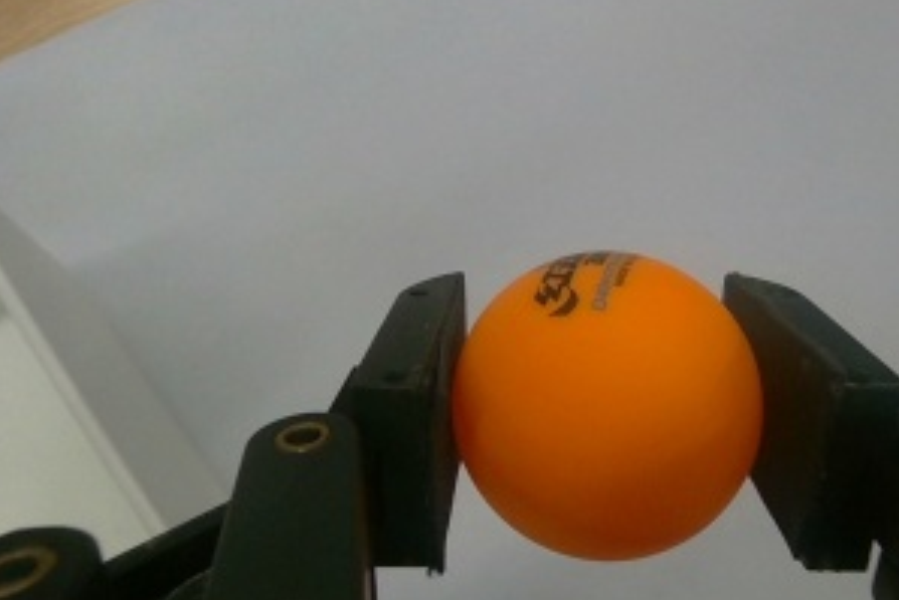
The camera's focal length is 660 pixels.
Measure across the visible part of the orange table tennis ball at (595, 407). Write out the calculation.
Real size ≈ 4.0 cm
Opposite edges: (454, 407), (761, 407)
Apparent size = 761 − 454 = 307 px
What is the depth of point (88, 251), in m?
0.243
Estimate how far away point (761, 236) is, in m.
0.279
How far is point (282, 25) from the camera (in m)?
0.284
